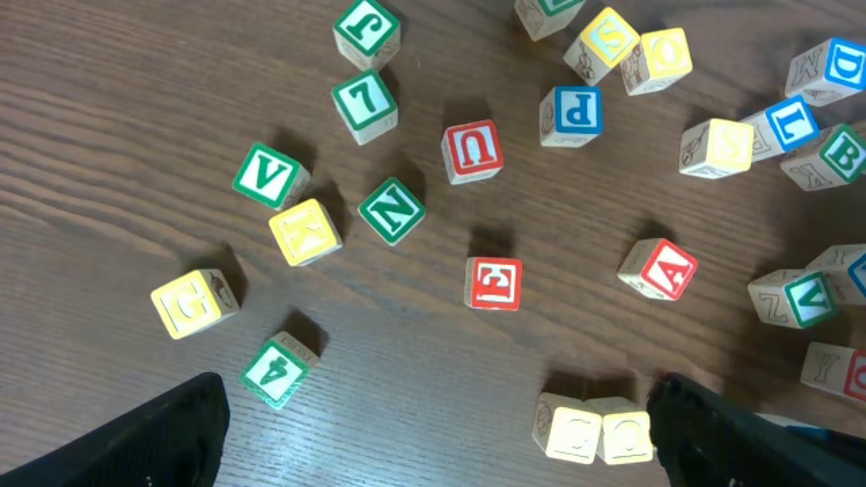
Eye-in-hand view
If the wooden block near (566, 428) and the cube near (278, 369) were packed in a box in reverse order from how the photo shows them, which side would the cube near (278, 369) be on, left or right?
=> Right.
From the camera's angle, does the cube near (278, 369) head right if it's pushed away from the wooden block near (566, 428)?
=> No.
